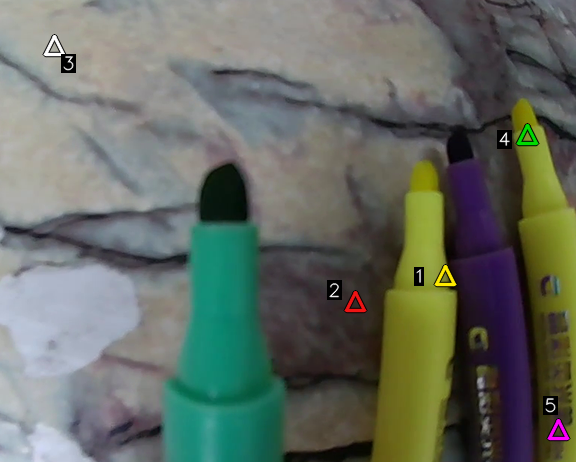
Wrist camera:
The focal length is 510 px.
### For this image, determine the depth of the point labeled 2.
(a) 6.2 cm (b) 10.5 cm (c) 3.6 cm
b

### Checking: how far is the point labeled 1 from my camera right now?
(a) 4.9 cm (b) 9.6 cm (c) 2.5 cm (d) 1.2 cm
b

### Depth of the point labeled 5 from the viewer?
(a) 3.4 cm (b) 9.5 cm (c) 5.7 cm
b

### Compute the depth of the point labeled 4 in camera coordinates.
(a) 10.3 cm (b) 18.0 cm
a

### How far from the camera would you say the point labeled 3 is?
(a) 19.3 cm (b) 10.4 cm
b

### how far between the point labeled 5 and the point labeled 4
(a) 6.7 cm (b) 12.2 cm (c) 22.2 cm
a

